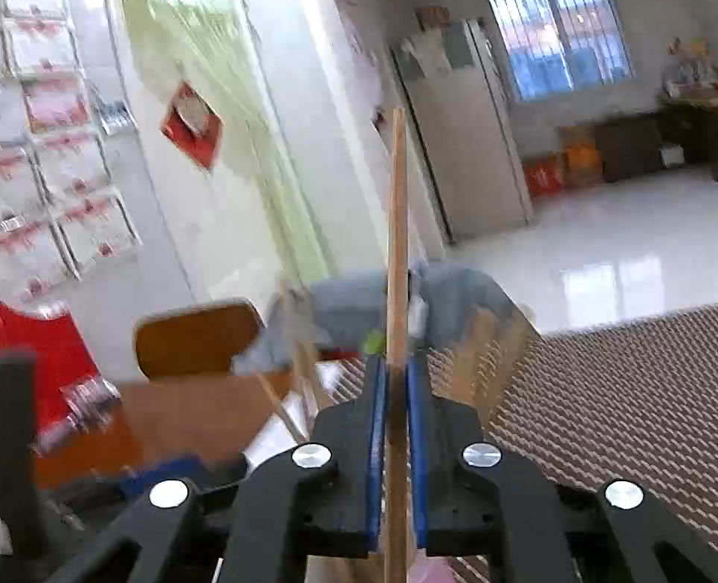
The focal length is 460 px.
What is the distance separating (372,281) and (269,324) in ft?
0.72

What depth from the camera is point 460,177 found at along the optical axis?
11.697 feet

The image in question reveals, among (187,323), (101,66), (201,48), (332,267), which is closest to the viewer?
(187,323)

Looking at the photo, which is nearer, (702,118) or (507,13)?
(702,118)

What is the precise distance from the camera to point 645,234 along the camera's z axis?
2.52m

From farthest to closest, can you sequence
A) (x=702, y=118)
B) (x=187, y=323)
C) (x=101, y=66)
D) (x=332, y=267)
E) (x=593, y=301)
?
(x=702, y=118)
(x=332, y=267)
(x=593, y=301)
(x=101, y=66)
(x=187, y=323)

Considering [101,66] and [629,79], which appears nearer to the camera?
[101,66]

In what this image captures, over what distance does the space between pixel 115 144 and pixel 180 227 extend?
0.42 m

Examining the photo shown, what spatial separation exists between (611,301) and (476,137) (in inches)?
75.04

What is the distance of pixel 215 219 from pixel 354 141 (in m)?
0.80

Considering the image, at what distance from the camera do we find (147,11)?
1408mm

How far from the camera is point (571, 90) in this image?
3927mm

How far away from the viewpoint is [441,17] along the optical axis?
3.35 metres

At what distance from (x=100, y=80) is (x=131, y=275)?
65.7 cm

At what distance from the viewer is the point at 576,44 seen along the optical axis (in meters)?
3.73

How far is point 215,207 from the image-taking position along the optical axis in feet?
6.22

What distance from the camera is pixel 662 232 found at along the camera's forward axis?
243.3cm

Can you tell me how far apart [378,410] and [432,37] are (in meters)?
3.73

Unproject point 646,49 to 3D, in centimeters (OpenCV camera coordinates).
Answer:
(284.6, -238.1, 345.1)

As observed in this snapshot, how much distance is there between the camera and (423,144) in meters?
3.56

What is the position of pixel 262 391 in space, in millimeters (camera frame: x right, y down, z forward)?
(-155, 159, 711)

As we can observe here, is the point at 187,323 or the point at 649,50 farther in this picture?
the point at 649,50

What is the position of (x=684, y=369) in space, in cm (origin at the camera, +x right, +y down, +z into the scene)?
(34.4, 9.2, 39.8)
